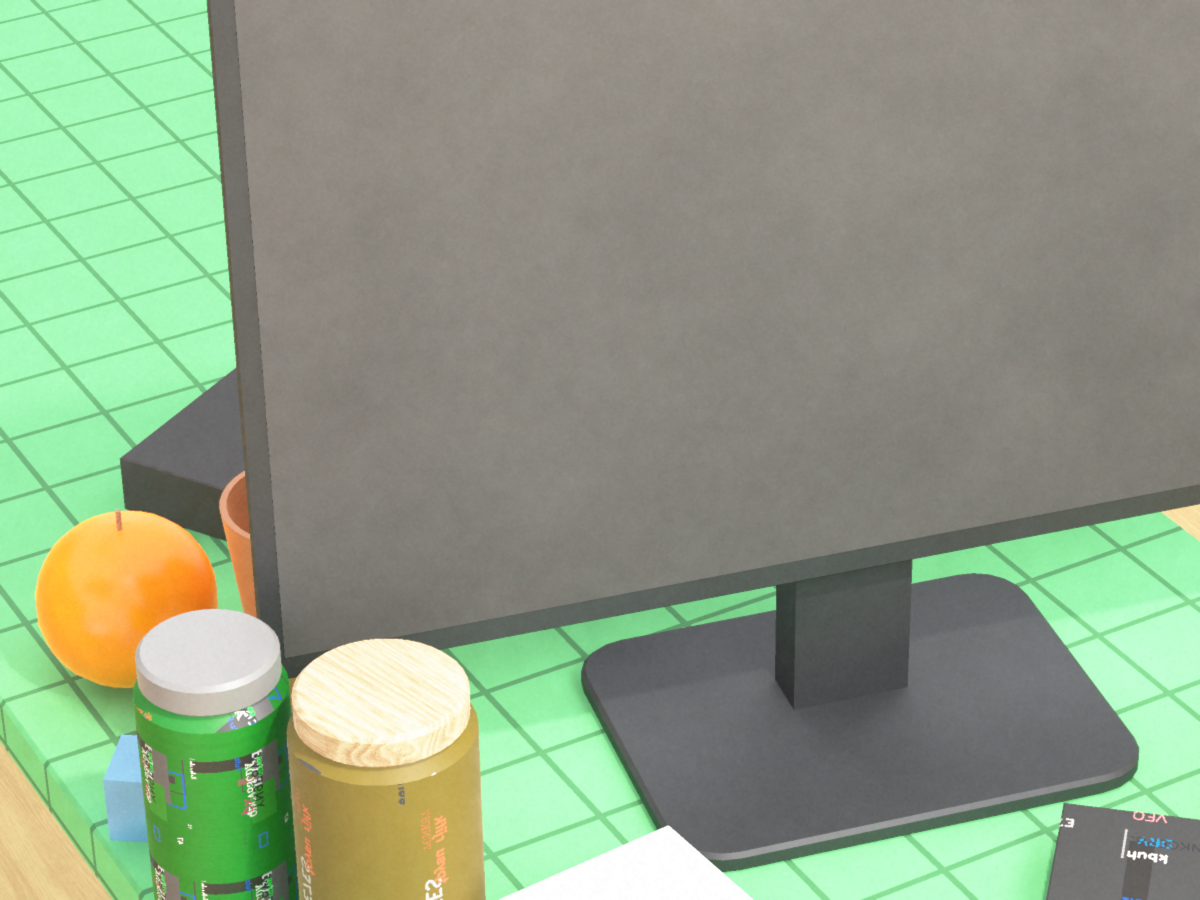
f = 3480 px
What's the distance to the monitor located at <721, 365> from the camera position?
1.45 m
What distance separates the spot at <62, 13> from the camera?
2.24 m
depth of the jar located at <215, 758>
1.40 m
